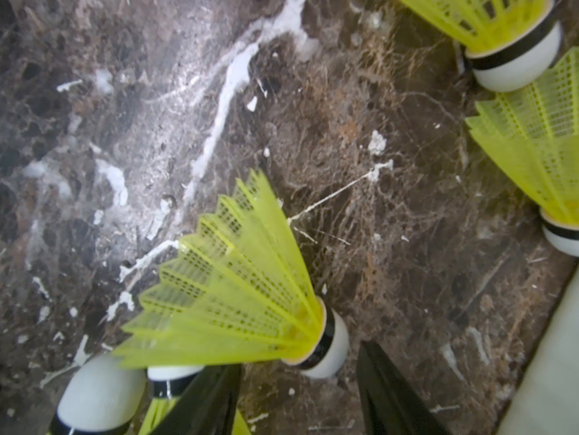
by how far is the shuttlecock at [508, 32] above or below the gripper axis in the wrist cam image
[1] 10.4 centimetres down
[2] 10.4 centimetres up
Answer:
[2] 10.4 centimetres up
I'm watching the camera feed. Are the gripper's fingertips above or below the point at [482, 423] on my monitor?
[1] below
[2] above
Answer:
[2] above
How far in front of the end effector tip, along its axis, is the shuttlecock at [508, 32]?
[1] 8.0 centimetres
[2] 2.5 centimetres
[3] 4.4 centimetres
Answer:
[3] 4.4 centimetres
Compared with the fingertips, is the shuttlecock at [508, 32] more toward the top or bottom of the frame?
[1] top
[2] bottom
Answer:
[1] top
